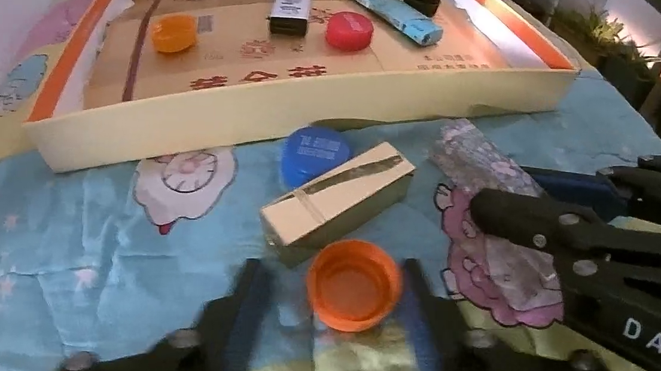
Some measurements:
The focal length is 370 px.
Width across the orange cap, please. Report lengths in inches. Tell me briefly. 1.2 in, roughly.
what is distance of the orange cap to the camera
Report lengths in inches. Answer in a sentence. The orange cap sits about 4.8 in away.
